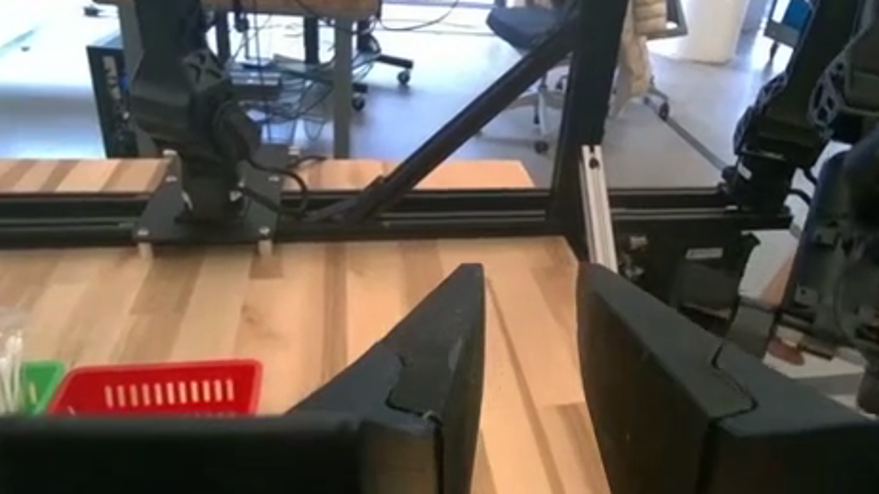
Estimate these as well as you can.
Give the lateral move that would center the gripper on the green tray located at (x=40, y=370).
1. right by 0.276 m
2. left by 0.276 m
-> 2.
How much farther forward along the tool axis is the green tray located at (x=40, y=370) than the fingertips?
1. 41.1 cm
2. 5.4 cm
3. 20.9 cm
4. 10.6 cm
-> 3.
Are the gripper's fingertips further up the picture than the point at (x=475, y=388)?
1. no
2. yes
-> 2.
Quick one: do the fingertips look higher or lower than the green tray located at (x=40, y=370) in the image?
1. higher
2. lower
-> 1.
